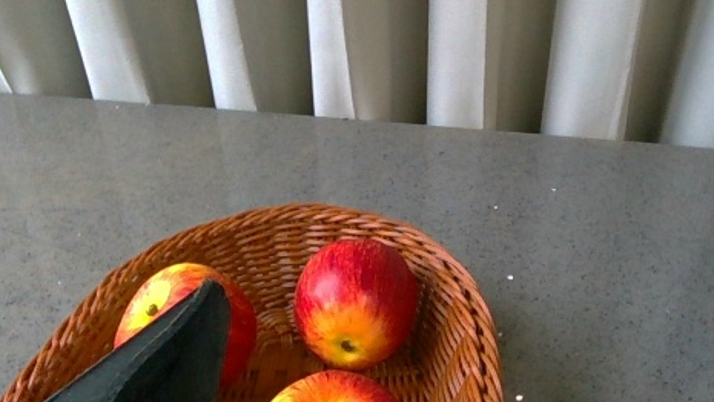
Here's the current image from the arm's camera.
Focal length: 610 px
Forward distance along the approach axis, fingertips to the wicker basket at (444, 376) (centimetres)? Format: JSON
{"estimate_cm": 15.9}
